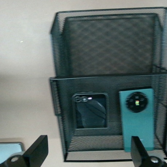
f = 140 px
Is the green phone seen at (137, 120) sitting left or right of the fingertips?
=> right
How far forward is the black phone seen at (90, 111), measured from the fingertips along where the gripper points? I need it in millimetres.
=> ~139 millimetres
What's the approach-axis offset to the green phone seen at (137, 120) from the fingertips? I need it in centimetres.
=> ~13.3 centimetres
